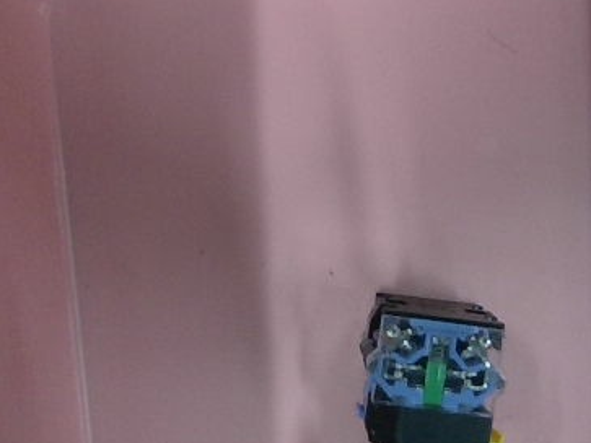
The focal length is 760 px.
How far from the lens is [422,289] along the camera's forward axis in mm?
223

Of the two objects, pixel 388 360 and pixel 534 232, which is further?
pixel 534 232

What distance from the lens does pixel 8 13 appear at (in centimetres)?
20.0

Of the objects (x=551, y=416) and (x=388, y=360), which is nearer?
(x=388, y=360)

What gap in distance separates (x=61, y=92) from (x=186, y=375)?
0.294ft

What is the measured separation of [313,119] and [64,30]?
74 mm

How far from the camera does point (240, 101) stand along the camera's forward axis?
218 mm

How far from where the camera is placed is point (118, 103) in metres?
0.219

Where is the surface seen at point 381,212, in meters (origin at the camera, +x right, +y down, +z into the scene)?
(0.025, -0.003, 0.220)

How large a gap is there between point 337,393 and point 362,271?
1.49 inches

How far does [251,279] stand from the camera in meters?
0.224

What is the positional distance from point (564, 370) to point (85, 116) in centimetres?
15.9

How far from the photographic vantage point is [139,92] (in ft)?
0.715

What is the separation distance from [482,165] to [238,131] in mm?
71

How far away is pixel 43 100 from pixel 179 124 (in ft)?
0.124

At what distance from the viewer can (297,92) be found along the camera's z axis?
21.7cm

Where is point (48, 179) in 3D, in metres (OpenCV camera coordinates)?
(-0.069, -0.012, 0.217)

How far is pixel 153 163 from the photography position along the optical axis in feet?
0.723

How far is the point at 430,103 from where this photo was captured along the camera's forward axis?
0.216 meters

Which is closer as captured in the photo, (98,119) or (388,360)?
(388,360)

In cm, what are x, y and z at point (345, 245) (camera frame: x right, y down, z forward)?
(1.5, 0.7, 22.2)
